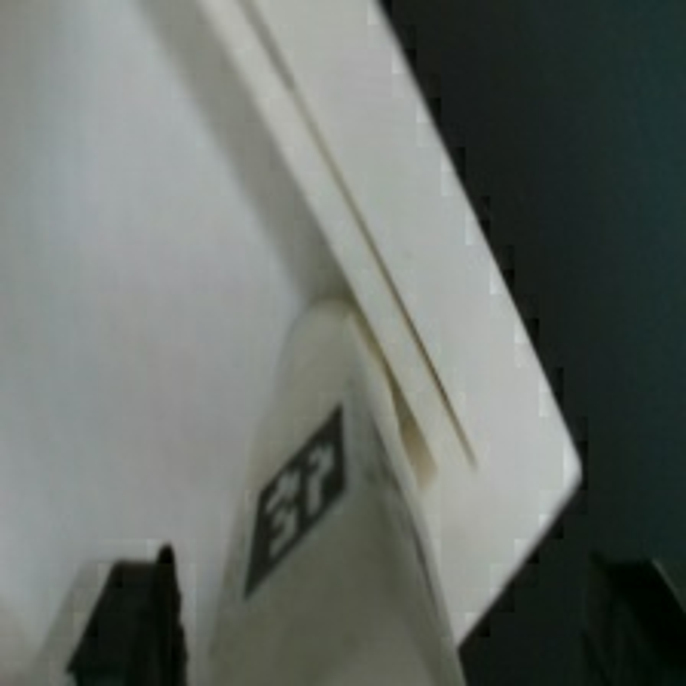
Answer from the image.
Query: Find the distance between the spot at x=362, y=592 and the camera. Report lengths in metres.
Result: Its depth is about 0.061 m.
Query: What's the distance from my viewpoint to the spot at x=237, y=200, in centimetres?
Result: It's about 13.7 cm away.
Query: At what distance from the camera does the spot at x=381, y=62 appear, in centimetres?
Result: The camera is 10.9 cm from the spot at x=381, y=62.
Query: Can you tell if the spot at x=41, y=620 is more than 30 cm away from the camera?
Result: Nope
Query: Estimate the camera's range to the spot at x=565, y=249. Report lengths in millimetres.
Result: Maybe 147 mm.
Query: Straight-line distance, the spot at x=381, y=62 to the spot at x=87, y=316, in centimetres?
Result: Best guess: 9.3 cm.
